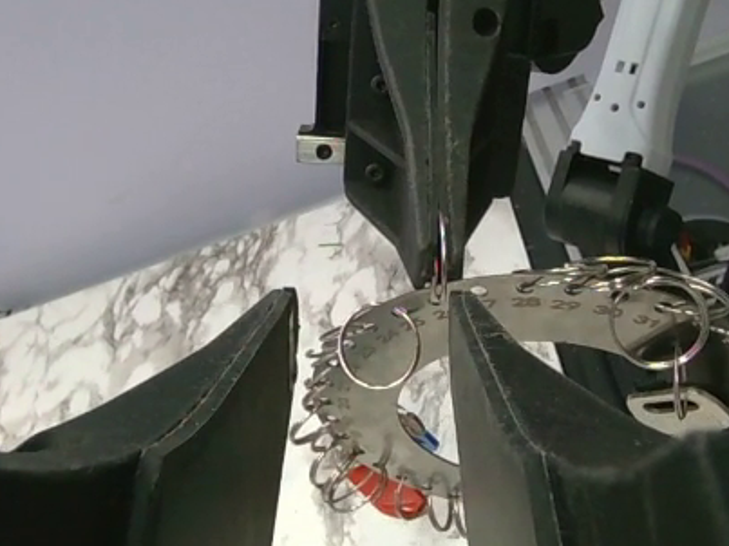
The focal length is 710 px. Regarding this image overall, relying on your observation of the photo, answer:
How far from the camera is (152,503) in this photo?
6.6 cm

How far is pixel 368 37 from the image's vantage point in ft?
0.732

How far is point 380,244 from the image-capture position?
756 millimetres

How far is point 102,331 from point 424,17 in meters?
0.733

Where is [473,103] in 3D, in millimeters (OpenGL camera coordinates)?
(31, 48, -195)

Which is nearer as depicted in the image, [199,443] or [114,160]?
[199,443]

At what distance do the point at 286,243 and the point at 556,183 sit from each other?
0.384m

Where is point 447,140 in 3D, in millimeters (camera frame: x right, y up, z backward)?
(23, 36, -190)

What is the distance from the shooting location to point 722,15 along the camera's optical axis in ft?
2.385

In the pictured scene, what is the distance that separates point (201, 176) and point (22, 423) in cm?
33.6

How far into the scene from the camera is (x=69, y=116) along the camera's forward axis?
79.4 cm

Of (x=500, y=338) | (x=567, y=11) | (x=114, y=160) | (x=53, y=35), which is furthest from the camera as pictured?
(x=114, y=160)

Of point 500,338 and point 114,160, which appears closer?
point 500,338

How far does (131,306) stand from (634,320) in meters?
0.765

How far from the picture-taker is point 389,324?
0.596 feet

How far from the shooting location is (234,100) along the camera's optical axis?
30.99 inches

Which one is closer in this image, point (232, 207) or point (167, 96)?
point (167, 96)

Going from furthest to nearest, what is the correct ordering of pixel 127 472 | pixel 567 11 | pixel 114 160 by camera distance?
pixel 114 160 → pixel 567 11 → pixel 127 472

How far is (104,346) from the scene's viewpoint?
0.826 m

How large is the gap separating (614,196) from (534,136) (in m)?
0.304

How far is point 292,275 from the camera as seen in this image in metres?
0.779

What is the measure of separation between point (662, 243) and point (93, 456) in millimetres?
486

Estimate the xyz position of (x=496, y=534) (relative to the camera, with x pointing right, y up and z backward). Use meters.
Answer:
(0.015, -0.028, -0.079)
